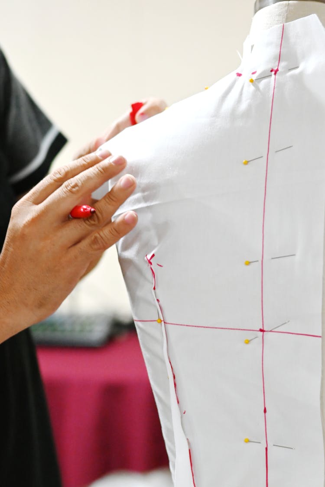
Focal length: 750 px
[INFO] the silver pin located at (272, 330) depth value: 624 mm
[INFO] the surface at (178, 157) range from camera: 645 mm
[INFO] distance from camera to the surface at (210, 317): 641 mm
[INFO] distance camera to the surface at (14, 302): 692 mm
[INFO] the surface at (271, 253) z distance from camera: 620 mm
